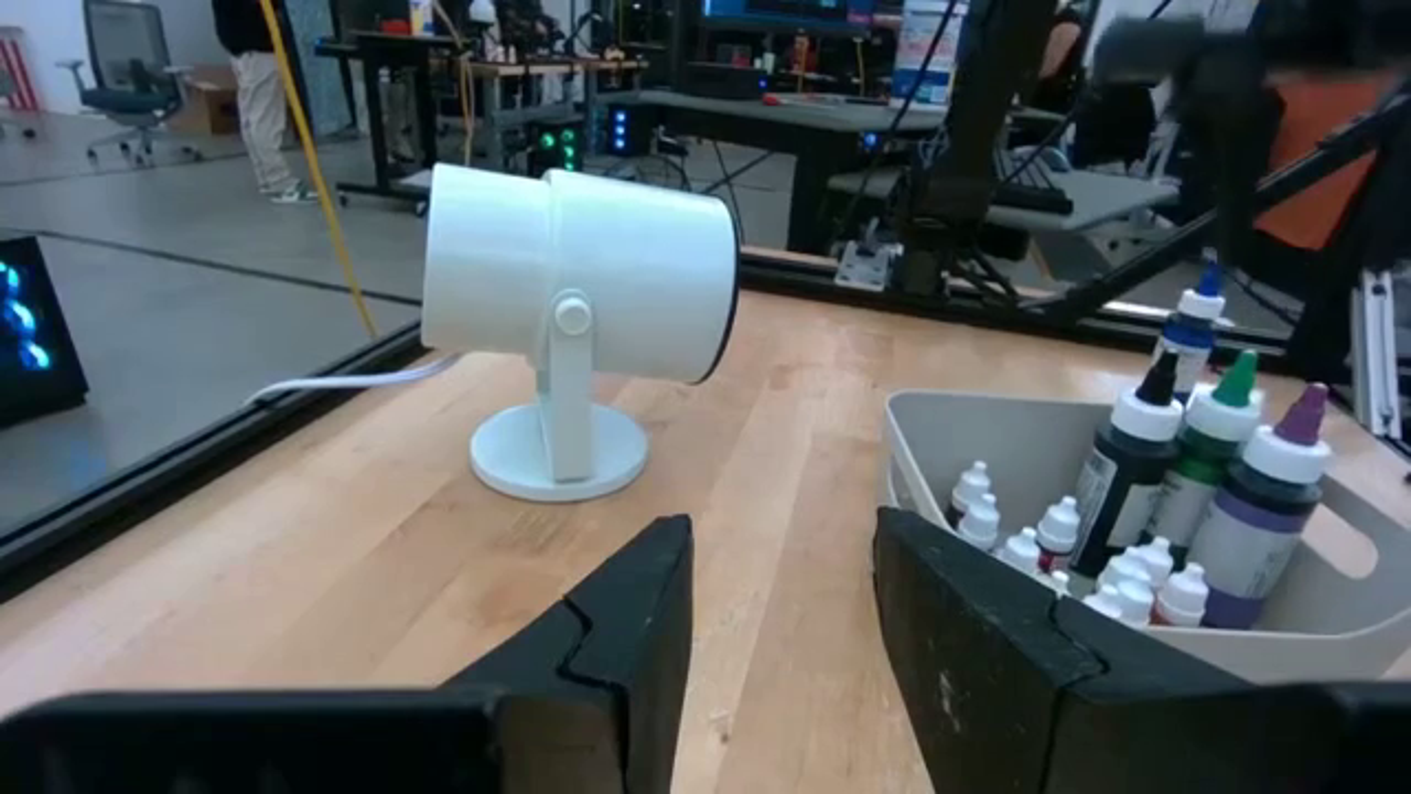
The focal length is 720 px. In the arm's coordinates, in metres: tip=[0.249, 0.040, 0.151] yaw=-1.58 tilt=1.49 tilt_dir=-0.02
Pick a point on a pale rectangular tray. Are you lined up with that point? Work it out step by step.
Pale rectangular tray: at (938, 451)
Going straight down, the gripper lands: below the image
Offset right in the image: about 0.121 m
Offset up in the image: about 0.244 m
Image right, in the arm's axes = (cos(yaw), sin(yaw)) = (cos(-1.58), sin(-1.58)) = (-0.009, -1.000)
Image up, in the arm's axes = (-sin(yaw), cos(yaw)) = (1.000, -0.009)
Move = offset right * image right + offset up * image up = 0.121 * (-0.009, -1.000) + 0.244 * (1.000, -0.009) = (0.243, -0.123) m
Goal = tip + move = (0.249, 0.040) + (0.243, -0.123) = (0.492, -0.083) m
Distance to move = sqrt(0.243^2 + (-0.123)^2) = 0.272 m
Lined up (within 0.02 m)? 0.272 >= 0.02, so no
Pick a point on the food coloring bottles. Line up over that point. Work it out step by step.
Food coloring bottles: at (1136, 519)
Going straight down, the gripper lands: below the image
Offset right in the image: about 0.201 m
Offset up in the image: about 0.192 m
Image right, in the arm's axes = (cos(yaw), sin(yaw)) = (cos(-1.58), sin(-1.58)) = (-0.009, -1.000)
Image up, in the arm's axes = (-sin(yaw), cos(yaw)) = (1.000, -0.009)
Move = offset right * image right + offset up * image up = 0.201 * (-0.009, -1.000) + 0.192 * (1.000, -0.009) = (0.190, -0.203) m
Goal = tip + move = (0.249, 0.040) + (0.190, -0.203) = (0.439, -0.163) m
Distance to move = sqrt(0.190^2 + (-0.203)^2) = 0.278 m
Lined up before the move (within 0.02 m)? 0.278 >= 0.02, so no
